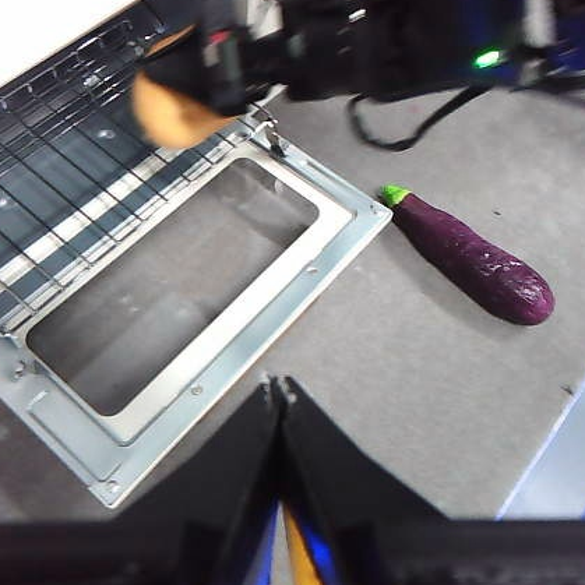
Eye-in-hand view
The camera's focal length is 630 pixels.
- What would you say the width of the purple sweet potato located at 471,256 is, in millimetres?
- About 43 millimetres, judging by the image.
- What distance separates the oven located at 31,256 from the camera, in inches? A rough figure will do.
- 18 inches from the camera.
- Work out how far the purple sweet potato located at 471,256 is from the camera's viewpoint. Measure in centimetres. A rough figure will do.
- 49 centimetres.
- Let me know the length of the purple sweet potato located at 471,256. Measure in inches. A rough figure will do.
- It's 6 inches long.
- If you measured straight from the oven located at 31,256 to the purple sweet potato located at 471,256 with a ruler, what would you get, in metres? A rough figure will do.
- Close to 0.33 metres.
